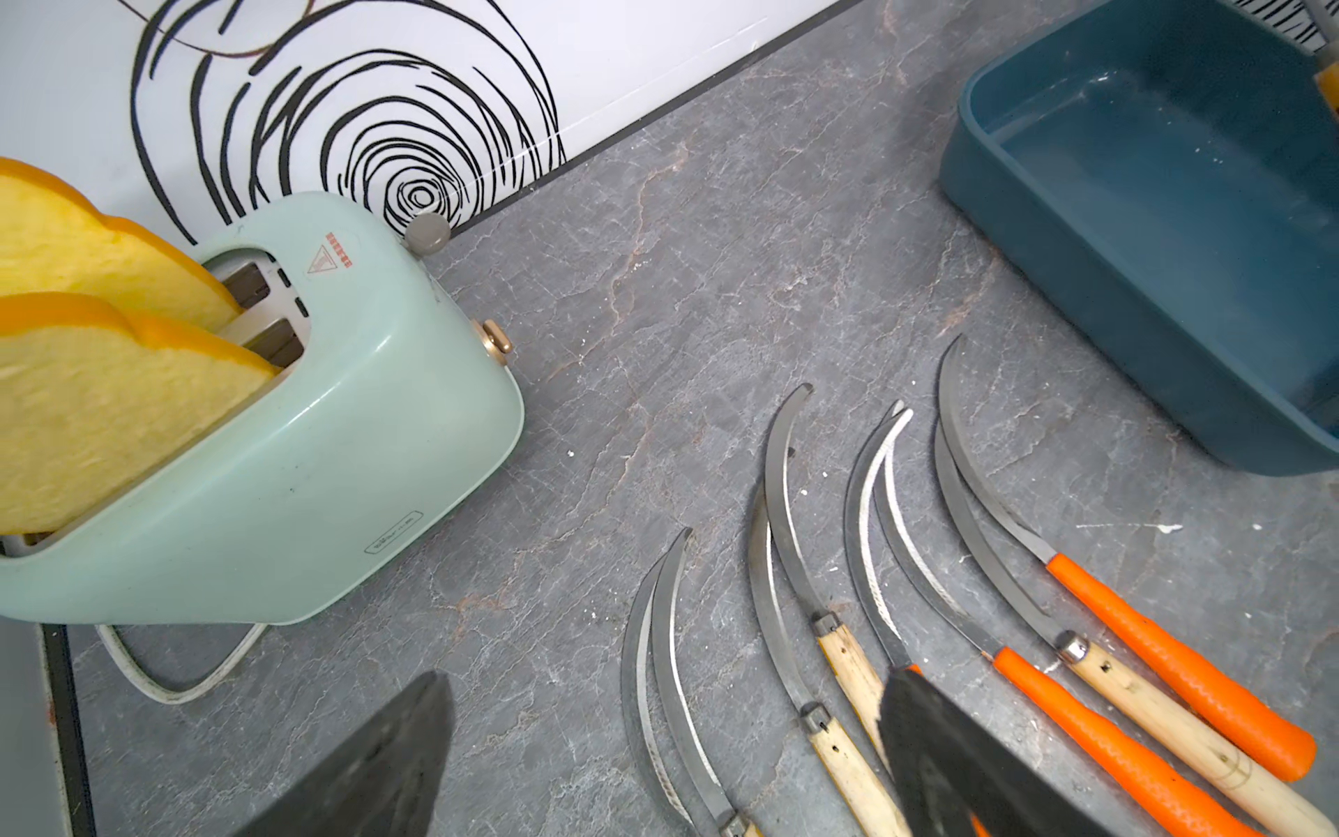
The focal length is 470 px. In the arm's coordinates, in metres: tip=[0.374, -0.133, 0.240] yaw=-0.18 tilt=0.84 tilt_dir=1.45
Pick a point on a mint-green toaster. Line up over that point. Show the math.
Mint-green toaster: at (289, 472)
Where the gripper would land: (687, 638)
Gap right in the image ≈ -0.181 m
Gap up in the image ≈ 0.071 m
Image right, in the arm's axes = (cos(yaw), sin(yaw)) = (cos(-0.18), sin(-0.18)) = (0.984, -0.179)
Image up, in the arm's axes = (-sin(yaw), cos(yaw)) = (0.179, 0.984)
Move = gap right × image right + gap up × image up = -0.181 × (0.984, -0.179) + 0.071 × (0.179, 0.984) = (-0.165, 0.102) m
Target = tip + move = (0.374, -0.133) + (-0.165, 0.102) = (0.209, -0.031) m
Distance to move = √((-0.165)² + 0.102²) = 0.194 m
Lined up before the move (within 0.02 m)? 0.194 ≥ 0.02, so no
